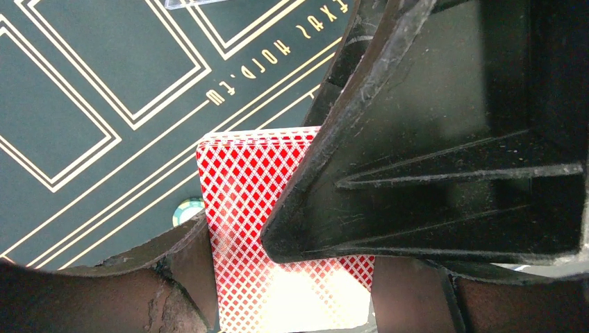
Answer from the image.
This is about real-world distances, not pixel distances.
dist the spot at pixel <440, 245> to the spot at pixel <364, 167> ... 29 millimetres.
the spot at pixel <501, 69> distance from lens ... 61 millimetres.
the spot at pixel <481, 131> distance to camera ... 68 millimetres.
